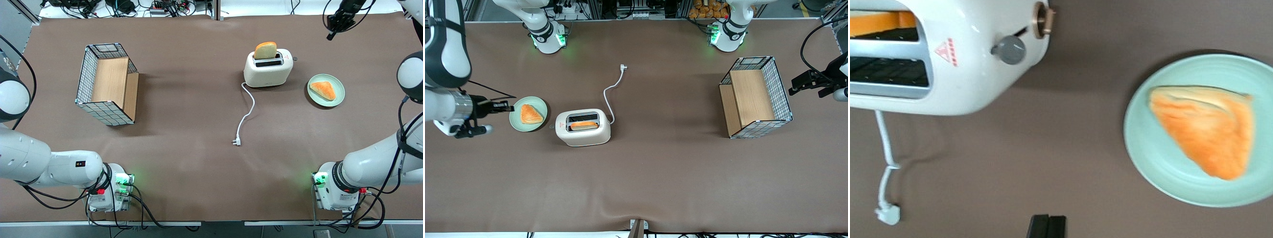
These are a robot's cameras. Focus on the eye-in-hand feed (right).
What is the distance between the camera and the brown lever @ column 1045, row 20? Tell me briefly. Estimated at 39.4 cm.
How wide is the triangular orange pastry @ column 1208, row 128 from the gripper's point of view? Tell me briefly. Around 10.3 cm across.
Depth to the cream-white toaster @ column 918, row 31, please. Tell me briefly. Somewhere near 30.1 cm.
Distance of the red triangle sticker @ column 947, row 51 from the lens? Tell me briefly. I'd say 29.6 cm.
